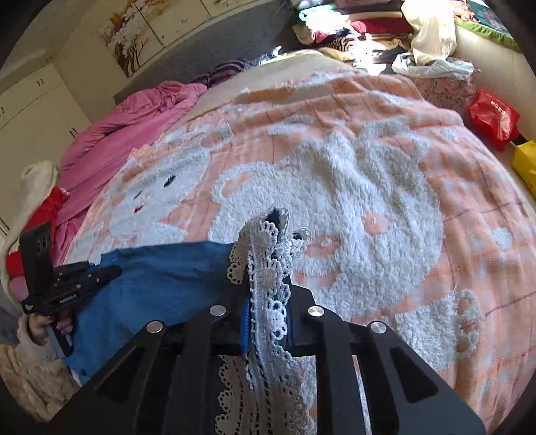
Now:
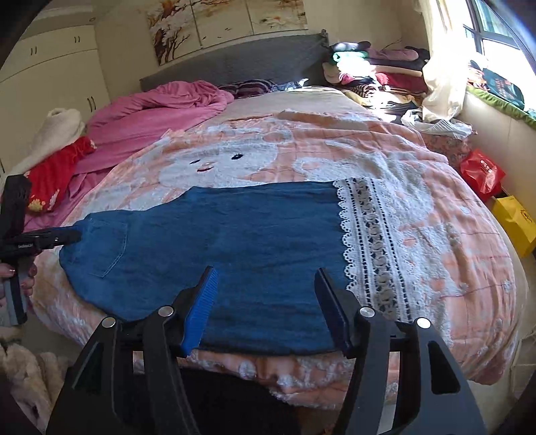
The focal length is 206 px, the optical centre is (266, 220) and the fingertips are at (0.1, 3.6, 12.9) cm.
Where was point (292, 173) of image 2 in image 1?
[208, 205]
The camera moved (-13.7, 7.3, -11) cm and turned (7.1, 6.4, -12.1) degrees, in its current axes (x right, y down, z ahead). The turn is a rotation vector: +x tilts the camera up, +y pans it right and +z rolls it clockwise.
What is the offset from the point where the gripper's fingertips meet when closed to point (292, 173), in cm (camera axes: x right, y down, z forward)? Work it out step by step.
In image 1: (208, 205)
Lens distortion: small
Without the rotation = (208, 205) rotated by (-7.1, -6.4, 12.1) degrees = (185, 216)
Shift in x = 185 - 292 = -107 px
Pixels from centre = 185 - 266 = -81 px
Depth = (focal length * move right - pixels from centre * move ahead) / shift = (206 * (-13.7) - (-81) * (-11)) / (-107) = (-2822.2 - 891) / (-107) = -3713.2 / (-107) = 34.7 cm
Right of the camera: about 4.6 cm
Down from the camera: about -8.0 cm
Offset = (right, down, depth) - fingertips = (4.6, -8.0, 34.7) - (0.1, 3.6, 12.9) = (4.5, -11.6, 21.8) cm
If I closed now, would that point be between the fingertips? no
